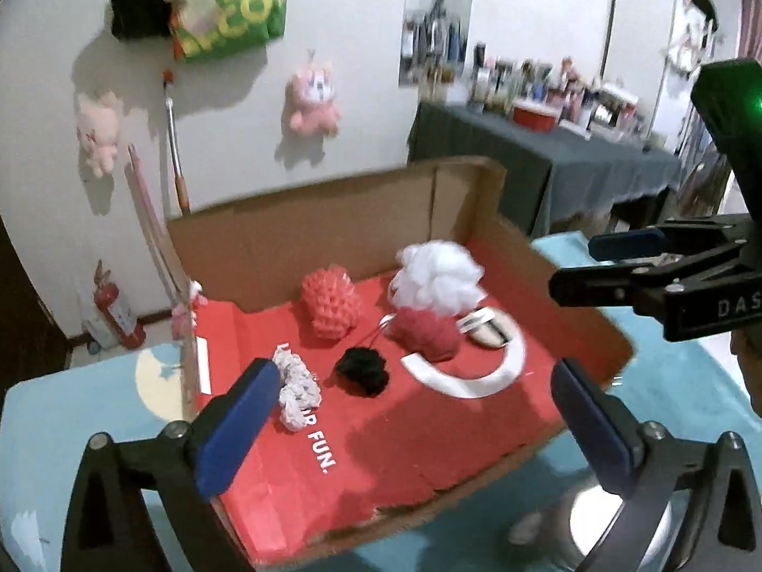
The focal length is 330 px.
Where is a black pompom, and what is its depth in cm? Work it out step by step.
Location: (361, 364)
Edge pixels: (344, 353), (387, 384)
Apparent size = √((387 − 344)² + (384 − 353)²) = 53 px
True size ≈ 4.5 cm
Distance from the camera = focal length × true size ÷ apparent size = 330 × 4.5 ÷ 53 = 28.0 cm
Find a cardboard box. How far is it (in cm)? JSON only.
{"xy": [251, 251], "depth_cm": 29.0}
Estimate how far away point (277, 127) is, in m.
0.978
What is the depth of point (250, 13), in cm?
56.8
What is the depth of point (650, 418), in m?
0.254
